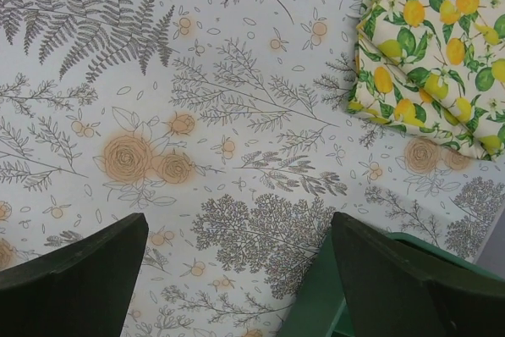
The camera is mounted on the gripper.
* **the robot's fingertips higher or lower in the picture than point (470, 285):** higher
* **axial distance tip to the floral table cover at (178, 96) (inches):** 6.1
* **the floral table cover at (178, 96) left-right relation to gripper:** left
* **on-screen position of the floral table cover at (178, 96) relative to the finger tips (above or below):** above
